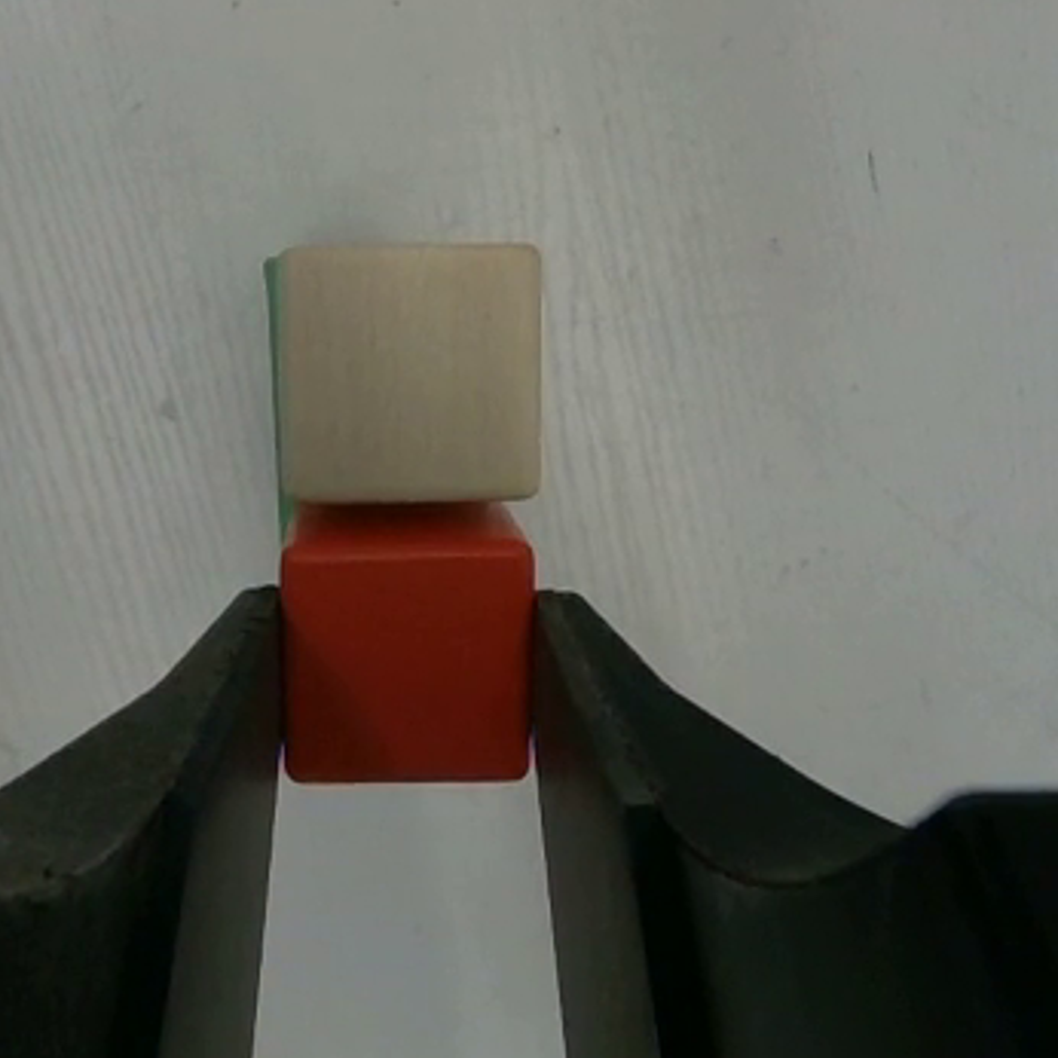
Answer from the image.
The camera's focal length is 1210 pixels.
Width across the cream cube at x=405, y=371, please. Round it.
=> For the cream cube at x=405, y=371, the width is 3 centimeters.
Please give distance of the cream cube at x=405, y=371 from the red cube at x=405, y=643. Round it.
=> The cream cube at x=405, y=371 and the red cube at x=405, y=643 sit about 3 centimeters from each other.
